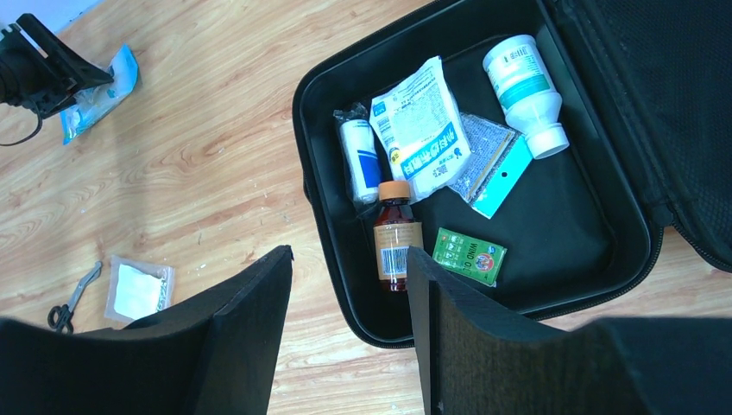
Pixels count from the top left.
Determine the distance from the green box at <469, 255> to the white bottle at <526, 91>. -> approximately 0.143m
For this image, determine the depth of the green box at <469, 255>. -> approximately 0.322m
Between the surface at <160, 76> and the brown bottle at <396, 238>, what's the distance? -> approximately 0.456m
